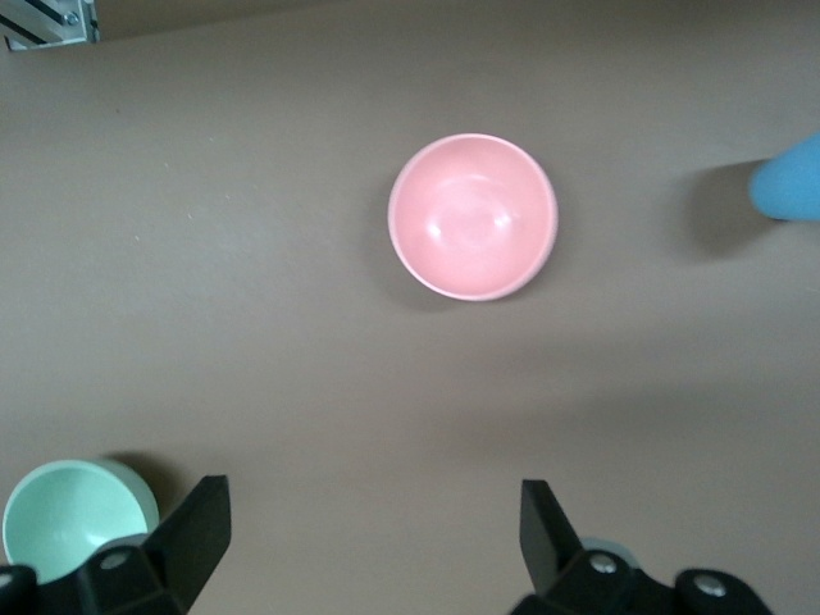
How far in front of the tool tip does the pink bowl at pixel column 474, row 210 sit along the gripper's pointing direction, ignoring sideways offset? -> 11.8 in
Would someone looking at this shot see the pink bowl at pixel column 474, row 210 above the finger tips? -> Yes
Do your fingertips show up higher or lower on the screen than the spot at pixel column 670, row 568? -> Higher
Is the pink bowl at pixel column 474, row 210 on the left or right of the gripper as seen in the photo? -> Right
